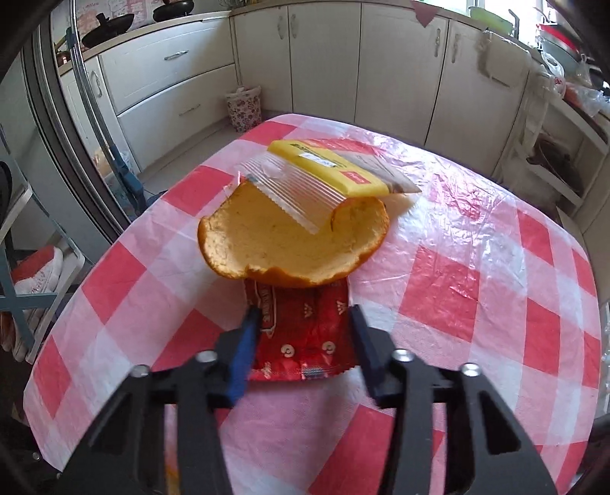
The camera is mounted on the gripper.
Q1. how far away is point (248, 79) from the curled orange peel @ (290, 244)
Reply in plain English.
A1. 1.450 m

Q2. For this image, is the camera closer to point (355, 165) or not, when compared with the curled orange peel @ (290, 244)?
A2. no

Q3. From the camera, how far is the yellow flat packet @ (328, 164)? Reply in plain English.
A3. Somewhere near 0.132 m.

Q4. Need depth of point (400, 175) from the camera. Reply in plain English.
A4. Its depth is about 0.168 m.

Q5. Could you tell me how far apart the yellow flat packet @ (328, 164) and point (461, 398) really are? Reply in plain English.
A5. Estimated: 0.133 m.

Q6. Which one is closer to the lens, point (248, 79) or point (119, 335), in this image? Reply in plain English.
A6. Point (119, 335) sits closer.

